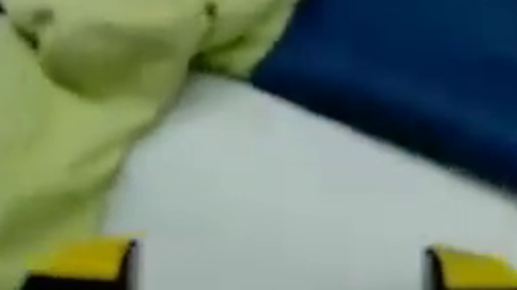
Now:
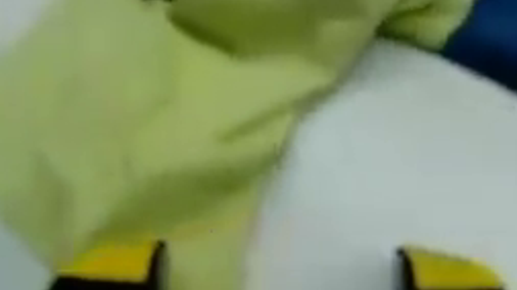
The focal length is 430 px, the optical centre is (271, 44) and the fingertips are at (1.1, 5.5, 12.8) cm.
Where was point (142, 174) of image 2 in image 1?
[19, 198]
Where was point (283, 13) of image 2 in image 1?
[112, 60]
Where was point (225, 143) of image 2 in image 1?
[73, 174]
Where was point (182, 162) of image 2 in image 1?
[44, 189]
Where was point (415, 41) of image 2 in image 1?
[229, 72]
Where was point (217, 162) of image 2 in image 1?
[66, 188]
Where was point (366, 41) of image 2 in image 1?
[183, 77]
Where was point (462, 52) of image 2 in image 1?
[267, 78]
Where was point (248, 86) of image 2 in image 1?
[93, 123]
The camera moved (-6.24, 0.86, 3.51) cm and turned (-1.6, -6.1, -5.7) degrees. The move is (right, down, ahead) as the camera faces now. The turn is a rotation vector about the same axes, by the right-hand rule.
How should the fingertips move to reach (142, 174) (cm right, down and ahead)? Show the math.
In image 1: (19, 198)
Lens distortion: too large to triangulate
Depth ≈ 15.7 cm
Right of the camera ≈ -5.0 cm
Down from the camera ≈ 5.1 cm
From the fingertips = (right, down, depth) − fingertips = (-5.0, 5.1, 15.7) − (1.1, 5.5, 12.8) = (-6.1, -0.4, 2.9) cm
Between the fingers? no
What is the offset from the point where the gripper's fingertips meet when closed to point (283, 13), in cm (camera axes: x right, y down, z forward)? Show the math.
In image 1: (112, 60)
Lens distortion: small
Without the rotation = (112, 60) rotated by (1.6, 6.1, 5.7) degrees = (162, 35)
Parallax in x = 162 − 283 = -121 px
Pixels from centre = 162 − 271 = -109 px
Depth = (focal length × move right − pixels from centre × move ahead) / parallax = (430 × (-6.24) − (-109) × 3.51) / (-121) = (-2683.2 − (-382.59)) / (-121) = -2300.61 / (-121) = 19.0 cm
Right of the camera = (x − centre x) × depth / focal length = (283 − 271) × 19.0 / 430 = 0.5 cm
Down from the camera = (y − centre y) × depth / focal length = (13 − 44) × 19.0 / 430 = -1.4 cm
From the fingertips = (right, down, depth) − fingertips = (0.5, -1.4, 19.0) − (1.1, 5.5, 12.8) = (-0.6, -6.9, 6.2) cm
Between the fingers? no
